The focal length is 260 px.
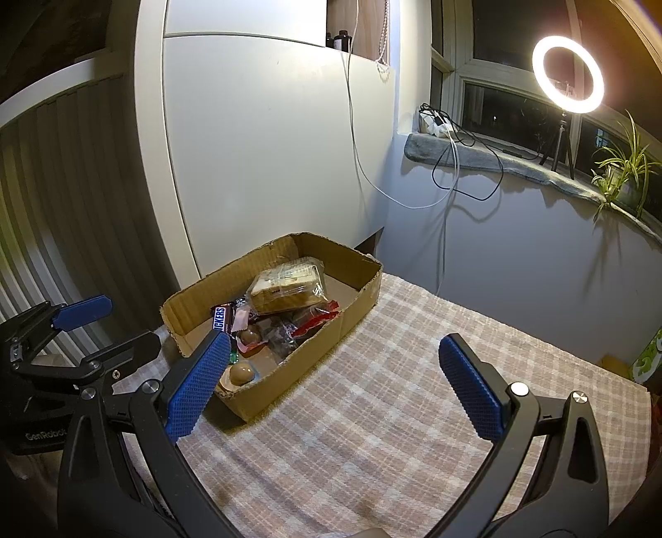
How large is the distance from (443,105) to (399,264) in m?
0.920

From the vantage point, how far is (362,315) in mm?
324

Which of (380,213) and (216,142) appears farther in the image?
(380,213)

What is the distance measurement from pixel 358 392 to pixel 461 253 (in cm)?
60.6

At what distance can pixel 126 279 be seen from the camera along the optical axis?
0.354 m

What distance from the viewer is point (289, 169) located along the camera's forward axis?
16.95 inches

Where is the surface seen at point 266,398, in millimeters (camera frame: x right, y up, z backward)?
(-63, -131, -213)

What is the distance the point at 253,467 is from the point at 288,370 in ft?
0.349

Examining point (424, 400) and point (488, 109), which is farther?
point (488, 109)

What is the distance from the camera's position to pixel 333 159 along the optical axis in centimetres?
51.8

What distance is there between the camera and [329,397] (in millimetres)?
241

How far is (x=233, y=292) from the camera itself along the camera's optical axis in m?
0.345

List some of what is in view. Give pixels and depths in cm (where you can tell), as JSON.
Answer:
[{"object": "box", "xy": [356, 315], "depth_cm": 30.7}, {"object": "green packet", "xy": [650, 356]}, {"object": "checked cloth", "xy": [372, 414], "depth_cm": 22.4}]

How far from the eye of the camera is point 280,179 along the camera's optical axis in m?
0.424

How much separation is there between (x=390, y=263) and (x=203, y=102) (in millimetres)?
778

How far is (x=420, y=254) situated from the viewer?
803 mm

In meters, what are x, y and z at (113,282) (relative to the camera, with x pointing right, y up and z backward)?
(-0.395, -0.038, -0.333)

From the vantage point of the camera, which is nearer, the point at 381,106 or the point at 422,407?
the point at 422,407
